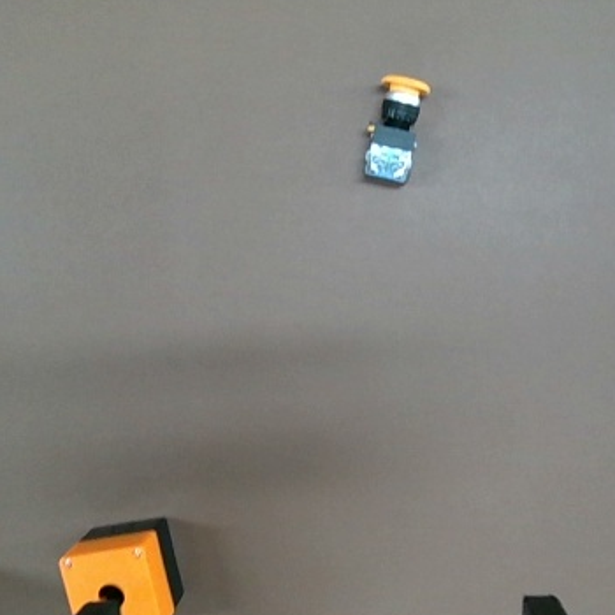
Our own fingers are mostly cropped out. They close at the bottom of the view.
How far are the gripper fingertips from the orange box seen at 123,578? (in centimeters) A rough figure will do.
45
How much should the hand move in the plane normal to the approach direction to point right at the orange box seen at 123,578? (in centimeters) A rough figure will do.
left: 18 / down: 16
